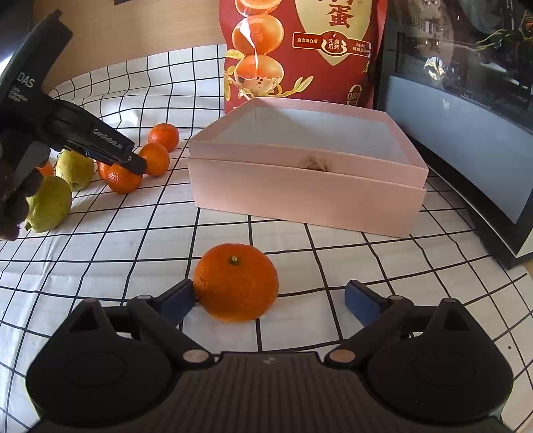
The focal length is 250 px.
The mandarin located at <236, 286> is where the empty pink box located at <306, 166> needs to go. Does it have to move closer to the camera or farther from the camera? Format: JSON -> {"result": "closer"}
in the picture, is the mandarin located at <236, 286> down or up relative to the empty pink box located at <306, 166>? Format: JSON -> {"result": "down"}
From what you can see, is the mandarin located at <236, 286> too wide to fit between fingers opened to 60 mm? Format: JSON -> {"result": false}
